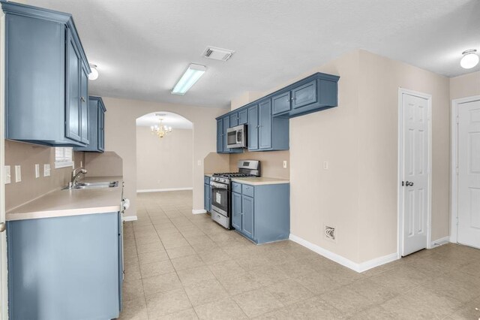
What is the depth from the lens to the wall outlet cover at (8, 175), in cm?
170.7
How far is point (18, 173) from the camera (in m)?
1.876
